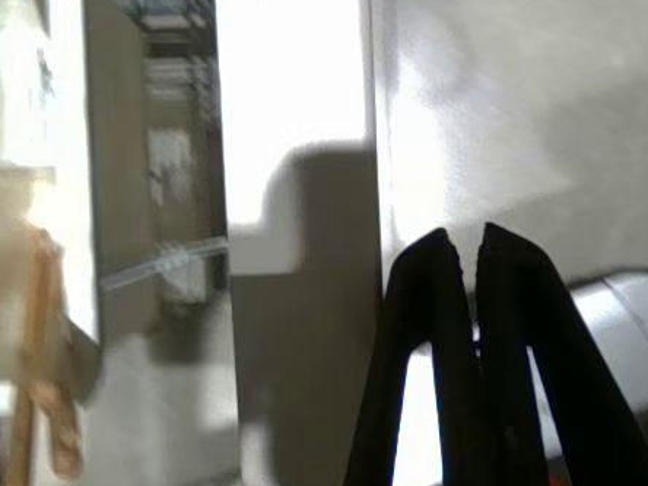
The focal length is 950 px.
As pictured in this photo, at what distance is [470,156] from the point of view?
0.933 meters

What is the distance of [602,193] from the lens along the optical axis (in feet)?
3.011

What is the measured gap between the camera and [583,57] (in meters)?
0.917

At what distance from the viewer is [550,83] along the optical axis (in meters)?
0.921

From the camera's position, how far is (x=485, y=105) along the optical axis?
0.929m

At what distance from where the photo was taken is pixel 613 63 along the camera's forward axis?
3.000ft

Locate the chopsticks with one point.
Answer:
(44, 372)
